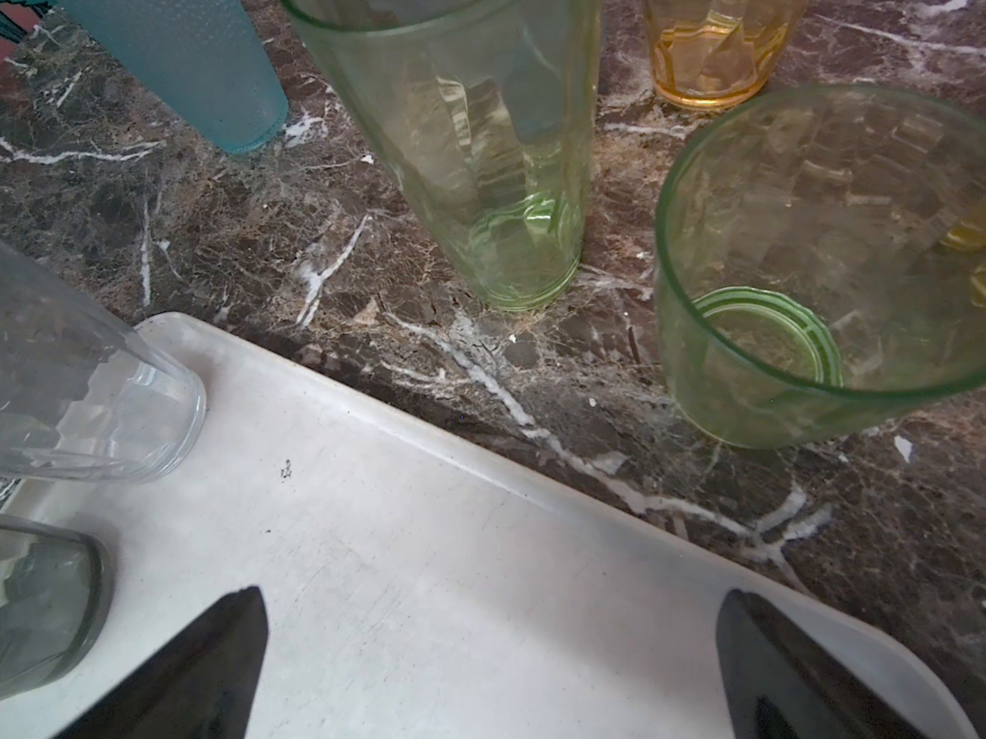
Suppose something hits the short green tumbler at column 859, row 266 on the side next to the tall green tumbler at column 475, row 135. Does the short green tumbler at column 859, row 266 move left or right in the image?
right
Scanning the picture left to right like English text, which would you reach first, the short green tumbler at column 859, row 266 or the tall green tumbler at column 475, row 135?
the tall green tumbler
